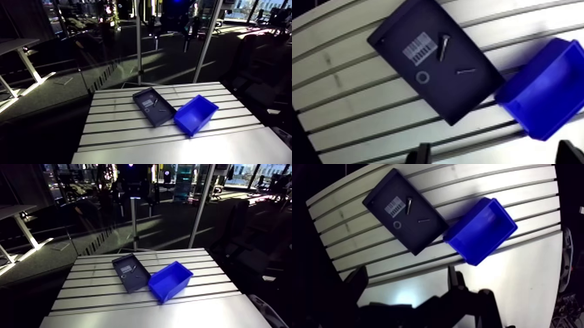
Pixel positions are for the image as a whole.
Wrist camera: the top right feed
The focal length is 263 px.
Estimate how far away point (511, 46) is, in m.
0.43
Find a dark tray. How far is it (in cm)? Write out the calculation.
Pixel: (454, 97)
Opposite edges: (409, 84), (464, 31)
Size in pixels = √((464 - 409)² + (84 - 31)²) = 76 px
Physical size ≈ 12.8 cm
Distance from the camera = focal length · physical size / size in pixels = 263 · 12.8 / 76 = 44.3 cm
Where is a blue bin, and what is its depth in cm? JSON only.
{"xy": [550, 88], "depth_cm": 46.6}
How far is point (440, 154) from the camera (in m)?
0.52
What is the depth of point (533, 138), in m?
0.45
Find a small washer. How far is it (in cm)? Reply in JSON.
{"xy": [423, 77], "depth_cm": 44.7}
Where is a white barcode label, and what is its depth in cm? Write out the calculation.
Pixel: (419, 48)
Opposite edges: (409, 59), (431, 38)
Size in pixels = √((431 - 409)² + (59 - 38)²) = 30 px
Physical size ≈ 5.2 cm
Distance from the camera = focal length · physical size / size in pixels = 263 · 5.2 / 30 = 45.6 cm
